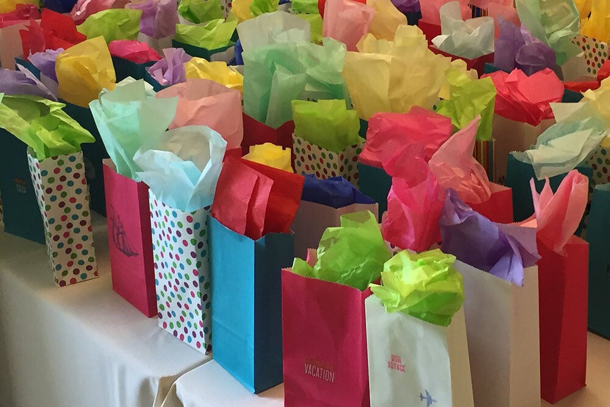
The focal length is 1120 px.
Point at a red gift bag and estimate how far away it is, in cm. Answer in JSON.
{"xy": [563, 319], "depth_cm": 149.0}
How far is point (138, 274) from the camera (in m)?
1.759
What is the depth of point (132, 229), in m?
1.743
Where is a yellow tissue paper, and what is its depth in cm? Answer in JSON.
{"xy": [85, 71], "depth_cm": 199.8}
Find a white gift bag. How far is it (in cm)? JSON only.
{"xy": [319, 222], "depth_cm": 161.9}
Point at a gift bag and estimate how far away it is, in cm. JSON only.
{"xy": [250, 269], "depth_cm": 152.4}
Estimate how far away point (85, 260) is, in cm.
187.1
